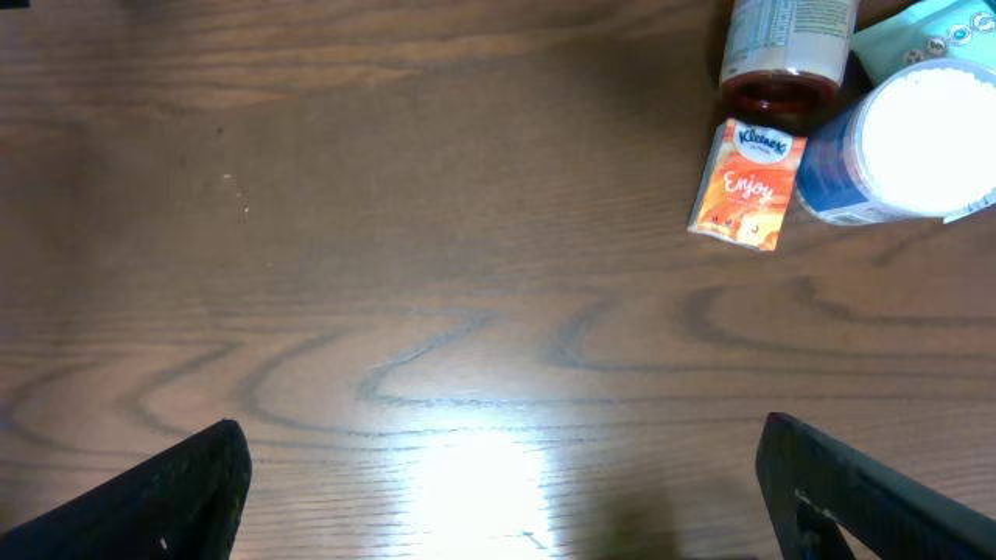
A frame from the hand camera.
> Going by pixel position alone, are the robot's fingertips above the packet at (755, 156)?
no
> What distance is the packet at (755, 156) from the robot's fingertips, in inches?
11.5 inches
